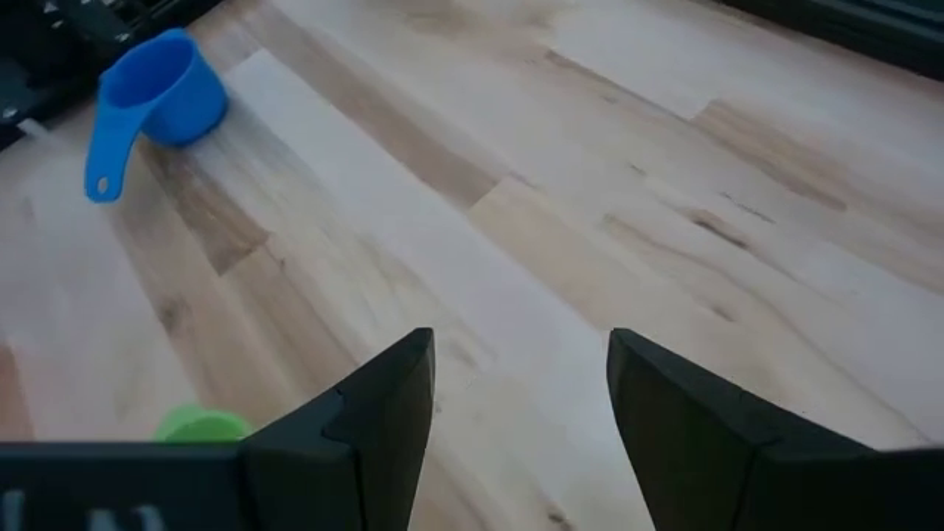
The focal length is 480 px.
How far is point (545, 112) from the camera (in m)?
0.308
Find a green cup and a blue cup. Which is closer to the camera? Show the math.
Green cup: pixel (192, 425), depth ≈ 21.7 cm
Blue cup: pixel (162, 95), depth ≈ 33.2 cm
Comparison: 21.7 < 33.2
Closer: green cup
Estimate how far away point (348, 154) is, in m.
0.328
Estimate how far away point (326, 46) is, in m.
0.394
